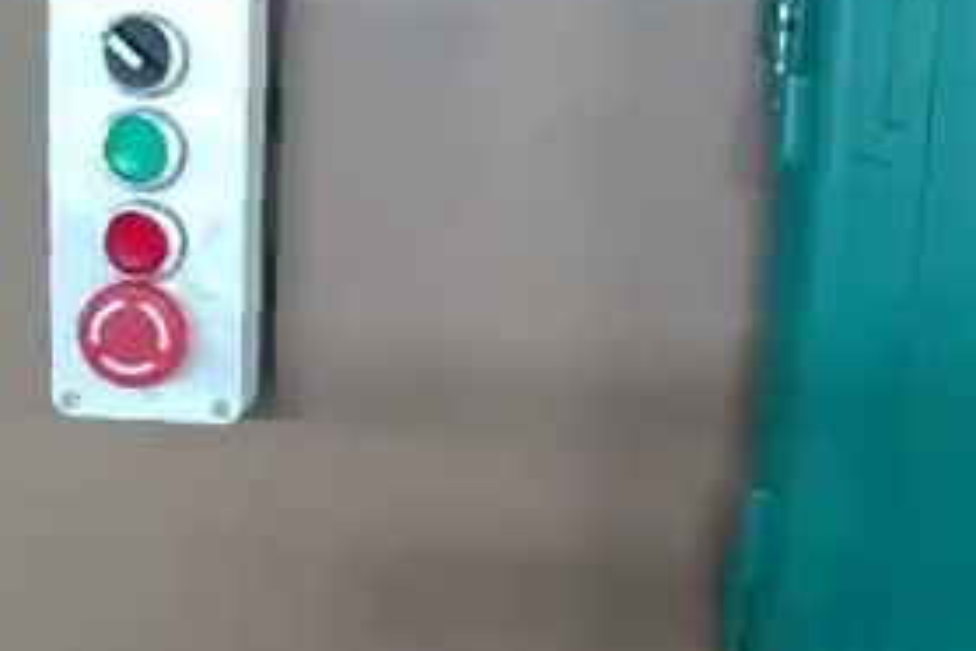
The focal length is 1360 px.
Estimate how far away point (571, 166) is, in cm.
55.6
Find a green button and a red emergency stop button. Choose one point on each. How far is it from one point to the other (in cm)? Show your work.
Green button: pixel (141, 141), depth ≈ 47.8 cm
Red emergency stop button: pixel (131, 330), depth ≈ 48.7 cm
Offset in the image plane ≈ 6.7 cm
Depth offset = 48.7 - 47.8 = 0.9 cm
Distance = sqrt(offset in the image plane^2 + depth offset^2) = sqrt(6.7^2 + 0.9^2) = 6.8 cm
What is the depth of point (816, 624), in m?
0.520
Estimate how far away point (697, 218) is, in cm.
56.1
